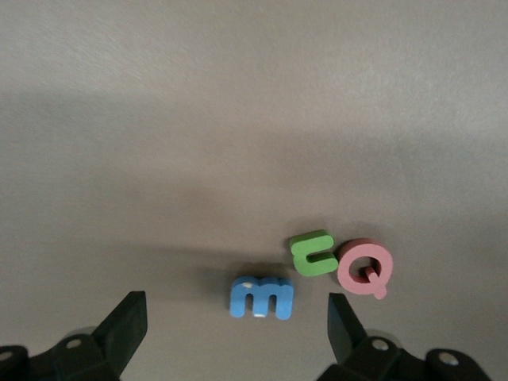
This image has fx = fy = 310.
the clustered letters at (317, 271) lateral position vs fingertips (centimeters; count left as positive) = -4.5
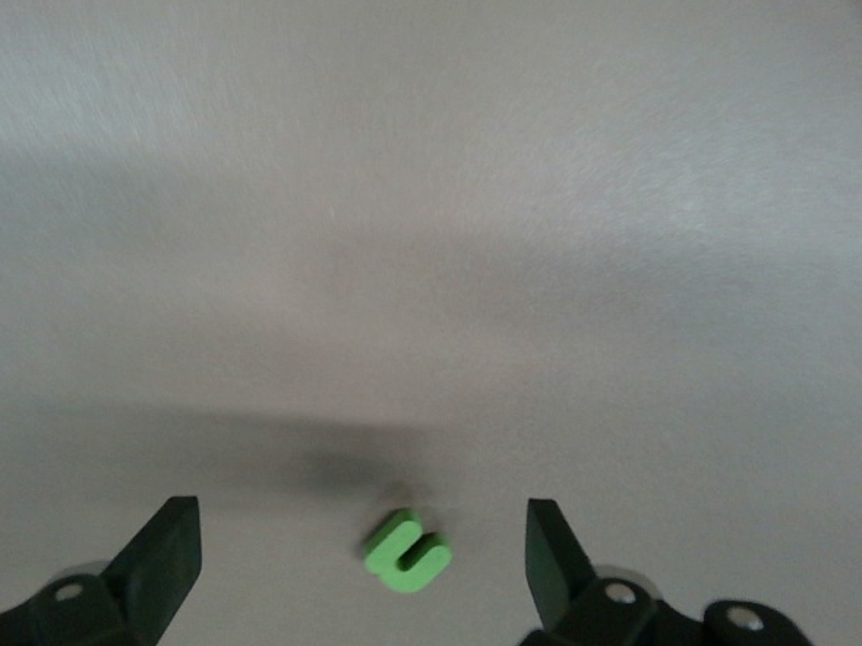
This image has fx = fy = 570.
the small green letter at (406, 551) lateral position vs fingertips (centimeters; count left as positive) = -1.3
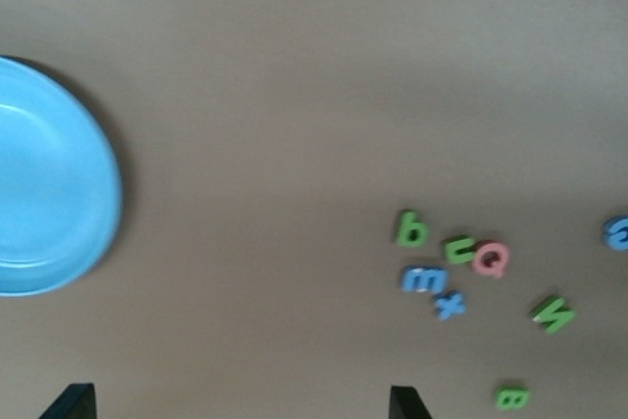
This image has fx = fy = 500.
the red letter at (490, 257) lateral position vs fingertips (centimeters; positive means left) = -21.1
